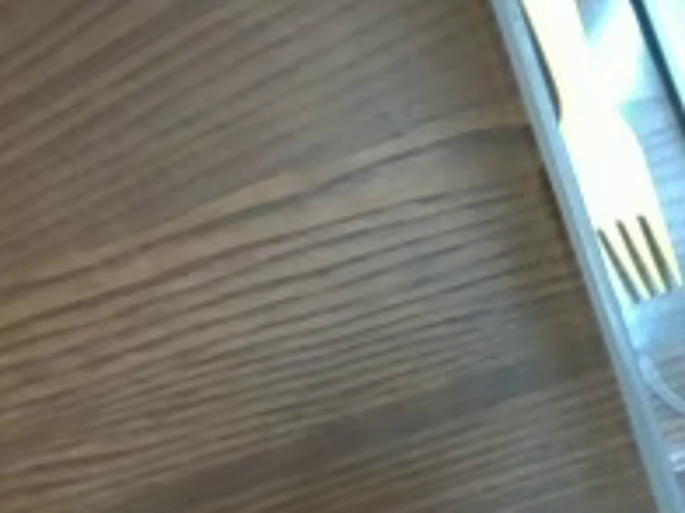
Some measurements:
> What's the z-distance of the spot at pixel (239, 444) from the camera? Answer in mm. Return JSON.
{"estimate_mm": 330}
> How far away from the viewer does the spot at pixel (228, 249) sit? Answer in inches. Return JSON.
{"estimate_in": 13.2}
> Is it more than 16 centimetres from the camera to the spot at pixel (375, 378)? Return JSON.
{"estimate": true}
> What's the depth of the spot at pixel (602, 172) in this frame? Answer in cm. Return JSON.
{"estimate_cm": 31.1}
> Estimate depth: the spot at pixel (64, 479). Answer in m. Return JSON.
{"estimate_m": 0.334}
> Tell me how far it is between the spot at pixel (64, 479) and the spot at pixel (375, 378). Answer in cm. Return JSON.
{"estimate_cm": 9.6}
